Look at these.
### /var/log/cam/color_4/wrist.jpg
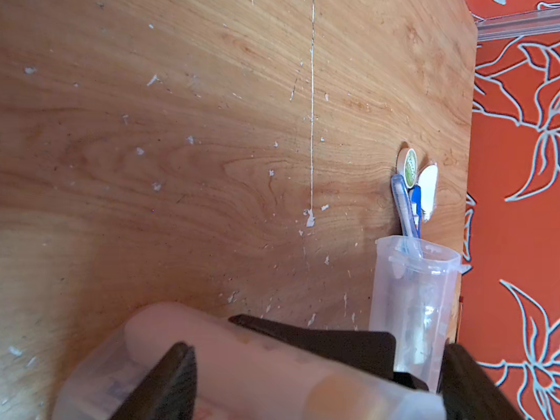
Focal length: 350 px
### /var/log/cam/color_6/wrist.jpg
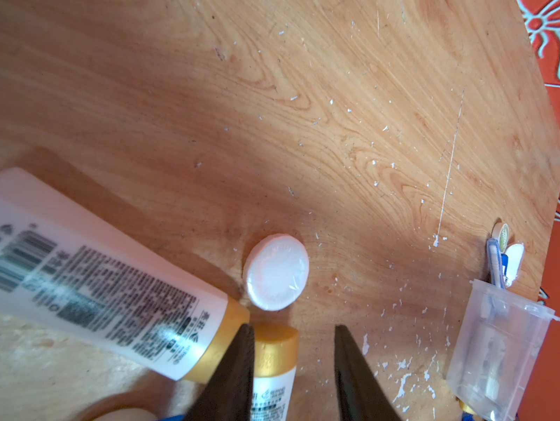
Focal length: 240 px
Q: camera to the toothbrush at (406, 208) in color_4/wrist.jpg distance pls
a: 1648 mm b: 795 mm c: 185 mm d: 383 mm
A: d
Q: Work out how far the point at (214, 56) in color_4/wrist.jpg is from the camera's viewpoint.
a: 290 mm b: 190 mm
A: b
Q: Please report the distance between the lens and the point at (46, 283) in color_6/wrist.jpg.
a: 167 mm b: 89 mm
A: b
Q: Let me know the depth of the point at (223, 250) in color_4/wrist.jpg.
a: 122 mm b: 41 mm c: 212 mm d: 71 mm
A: c
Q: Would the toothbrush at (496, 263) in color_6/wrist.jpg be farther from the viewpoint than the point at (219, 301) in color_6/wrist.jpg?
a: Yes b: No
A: a
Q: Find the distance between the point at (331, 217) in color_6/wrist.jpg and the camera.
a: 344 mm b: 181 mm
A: b
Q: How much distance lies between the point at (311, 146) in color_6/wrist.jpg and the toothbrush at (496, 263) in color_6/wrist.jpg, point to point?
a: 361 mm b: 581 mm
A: a
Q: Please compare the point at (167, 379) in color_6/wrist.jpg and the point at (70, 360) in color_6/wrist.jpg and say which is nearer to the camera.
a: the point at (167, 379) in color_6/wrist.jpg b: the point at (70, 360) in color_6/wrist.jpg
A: b
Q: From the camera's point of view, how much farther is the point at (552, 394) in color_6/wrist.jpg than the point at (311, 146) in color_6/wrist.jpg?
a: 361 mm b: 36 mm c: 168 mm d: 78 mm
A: a
